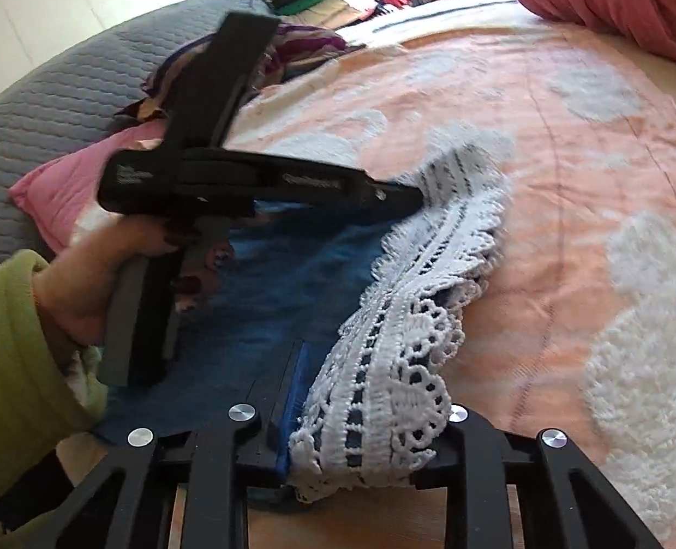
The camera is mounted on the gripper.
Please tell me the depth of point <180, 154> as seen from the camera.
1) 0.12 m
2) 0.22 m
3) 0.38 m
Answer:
1) 0.12 m
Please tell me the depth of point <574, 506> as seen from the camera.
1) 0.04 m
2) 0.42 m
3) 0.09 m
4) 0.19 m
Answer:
1) 0.04 m
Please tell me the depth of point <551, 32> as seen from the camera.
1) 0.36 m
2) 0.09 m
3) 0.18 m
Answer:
1) 0.36 m
